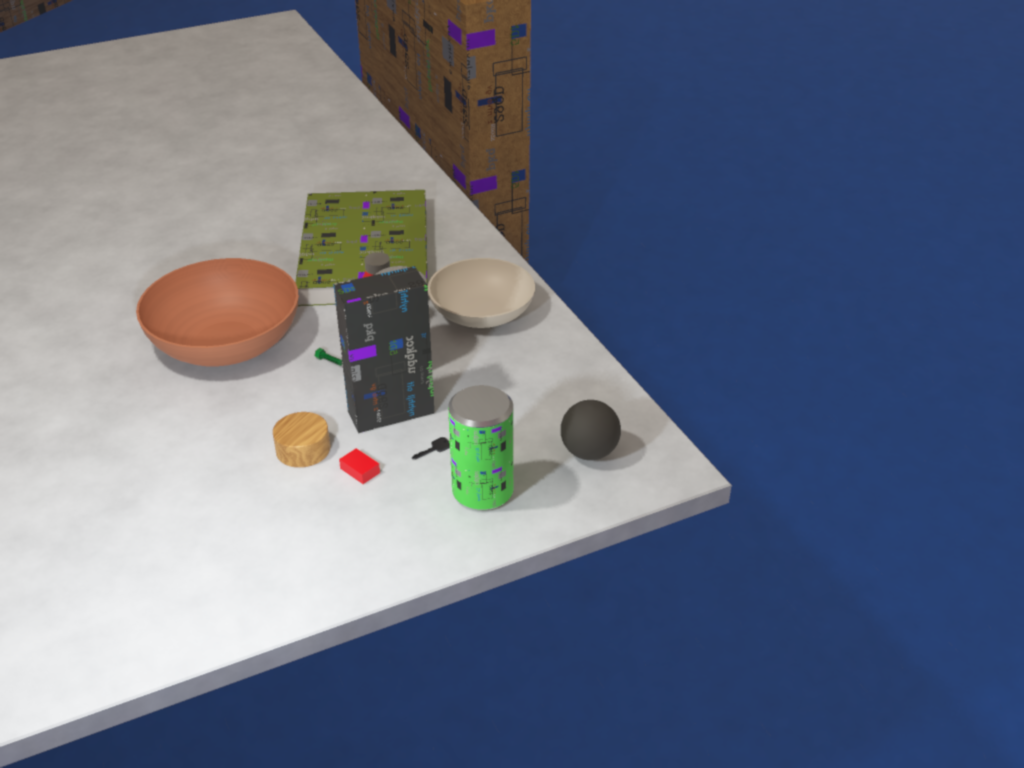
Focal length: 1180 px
[request] How far is the ball at x=590, y=430 to the key at x=436, y=446? Round it.
[reply] ~0.2 m.
[request] Tell which is farther away: pixel x=16, y=217 or the box at x=385, y=348.
[reply] Pixel x=16, y=217.
[request] closer one? the key at x=436, y=446 / the book at x=357, y=235
[reply] The key.
[request] Quick one: depth of the ball at x=590, y=430? Round it.
[reply] ~1.3 m.
[request] Estimate the distance that separates the book at x=357, y=235 and the box at x=385, y=348. Round it.
[reply] ~0.4 m.
[request] How far into the scene is pixel x=863, y=408, counting from the camera? Round it.
[reply] ~2.9 m.
[request] Depth-wise, pixel x=275, y=200 or pixel x=681, y=288: which comes first?
[reply] Pixel x=275, y=200.
